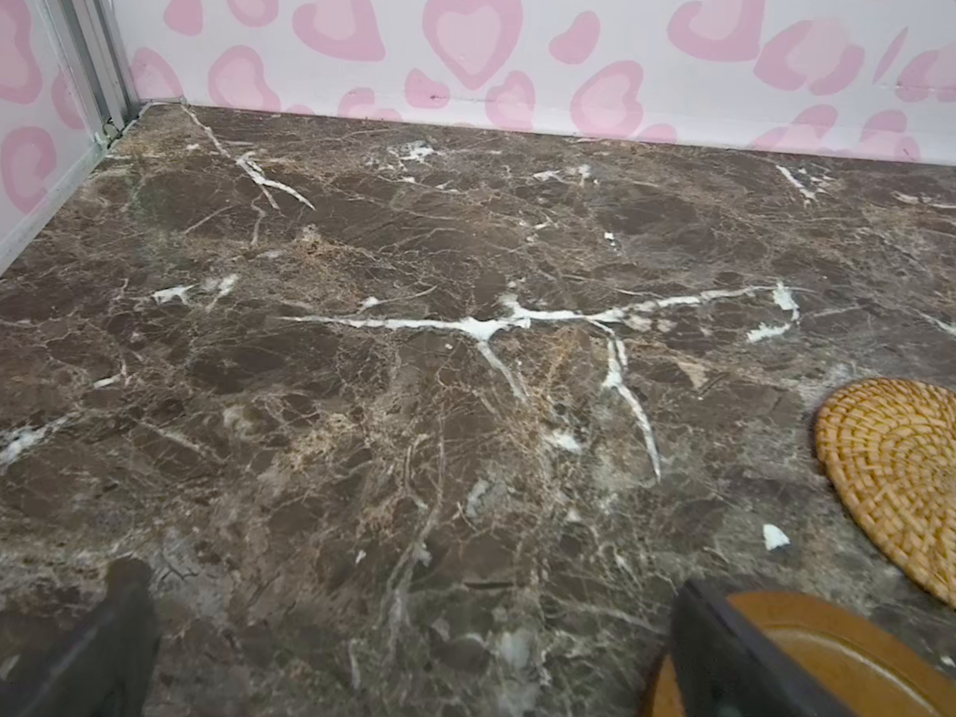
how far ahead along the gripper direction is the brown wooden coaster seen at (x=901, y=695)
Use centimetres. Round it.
3 centimetres
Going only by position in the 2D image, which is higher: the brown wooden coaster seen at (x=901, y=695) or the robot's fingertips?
The robot's fingertips
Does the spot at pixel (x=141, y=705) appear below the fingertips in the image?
Yes
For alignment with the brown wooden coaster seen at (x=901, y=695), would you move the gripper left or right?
Right
